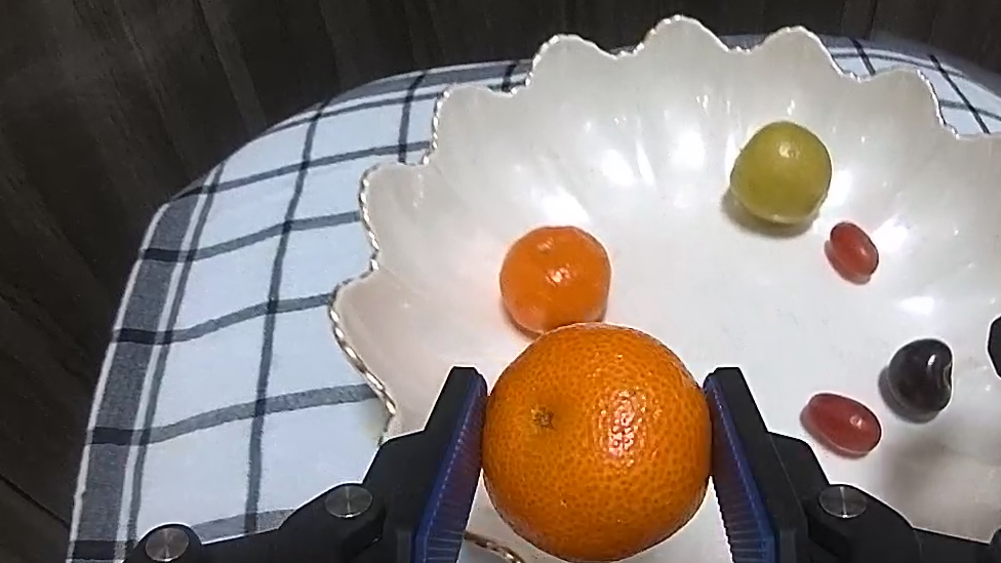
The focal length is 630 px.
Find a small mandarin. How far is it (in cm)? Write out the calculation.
Position in the image: (553, 276)
Edge pixels: (500, 293), (610, 262)
Apparent size = √((610 − 500)² + (293 − 262)²) = 114 px
Physical size ≈ 4.5 cm
Depth = focal length × physical size / apparent size = 630 × 4.5 / 114 = 24.9 cm
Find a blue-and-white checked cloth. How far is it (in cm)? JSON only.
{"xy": [242, 304], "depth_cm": 27.0}
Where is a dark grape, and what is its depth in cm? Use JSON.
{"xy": [917, 378], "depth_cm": 20.9}
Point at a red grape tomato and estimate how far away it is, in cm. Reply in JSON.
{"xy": [853, 251], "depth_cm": 26.4}
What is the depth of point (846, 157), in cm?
29.8
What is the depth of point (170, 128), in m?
0.420
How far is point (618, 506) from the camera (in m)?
0.094
